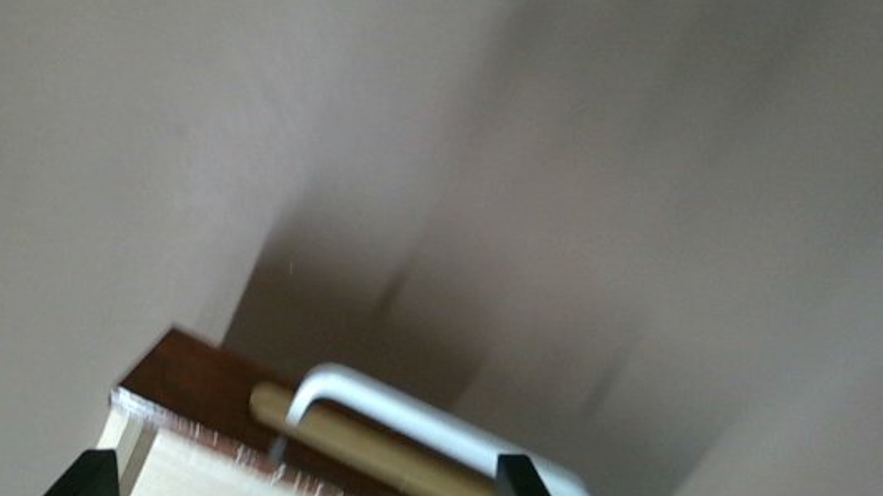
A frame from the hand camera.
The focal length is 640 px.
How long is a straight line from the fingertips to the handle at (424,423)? about 0.192 metres
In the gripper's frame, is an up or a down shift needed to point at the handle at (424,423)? down
